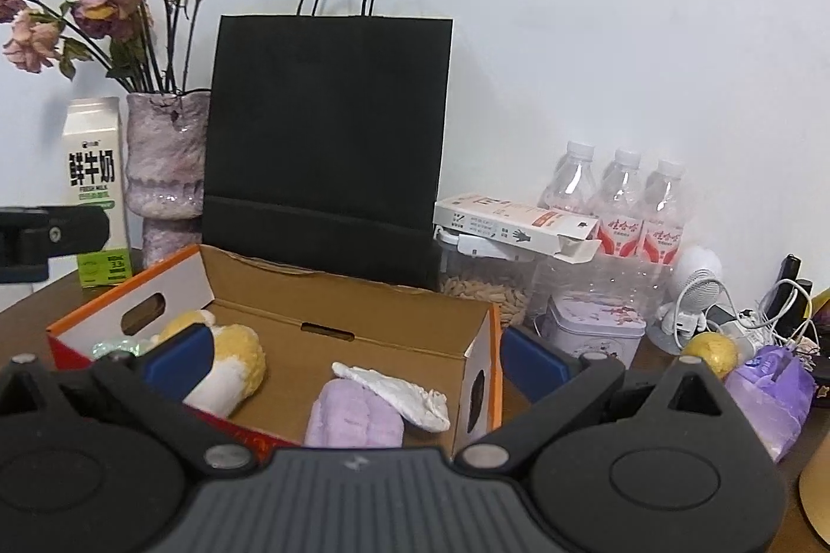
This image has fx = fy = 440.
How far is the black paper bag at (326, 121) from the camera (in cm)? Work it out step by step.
Actual span ≈ 25.8 cm
Opposite edges: (318, 270), (333, 16)
Span in pixels = √((333 − 318)² + (270 − 16)²) = 254 px
Distance = focal length × actual span / span in pixels = 440 × 25.8 / 254 = 44.7 cm
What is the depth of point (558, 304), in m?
0.422
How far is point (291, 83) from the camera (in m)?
0.420
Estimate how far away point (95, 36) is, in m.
0.368
